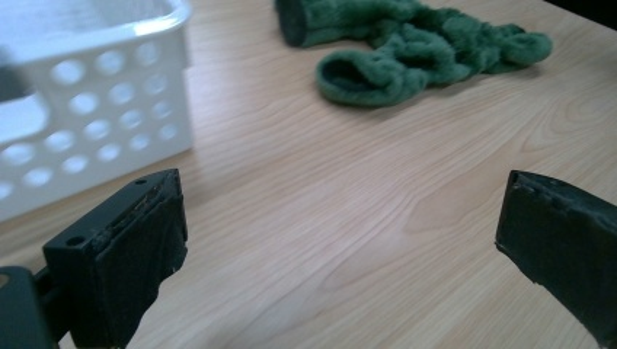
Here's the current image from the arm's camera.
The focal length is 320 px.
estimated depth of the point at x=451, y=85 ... 11.0 inches
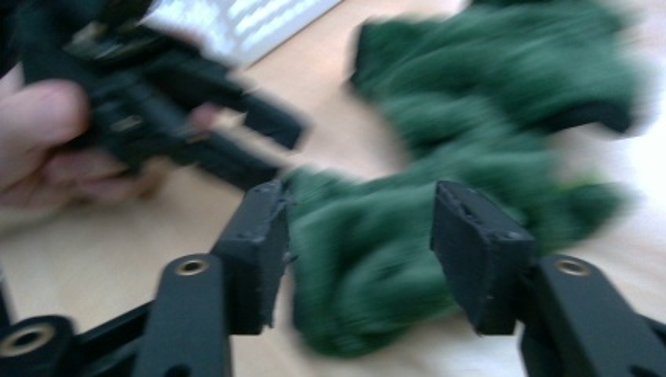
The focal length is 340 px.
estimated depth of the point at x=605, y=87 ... 6.6 inches
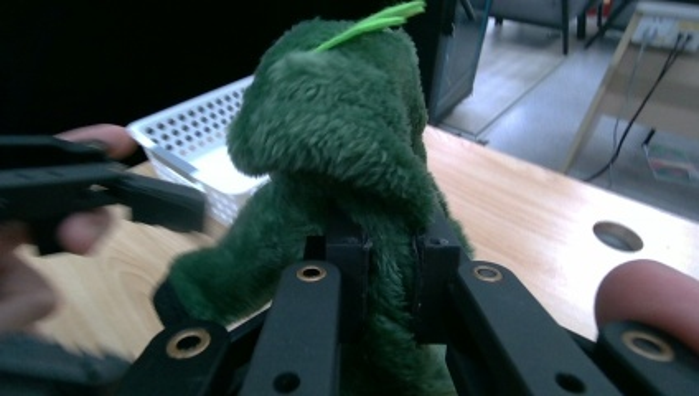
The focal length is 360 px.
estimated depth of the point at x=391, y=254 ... 3.3 inches
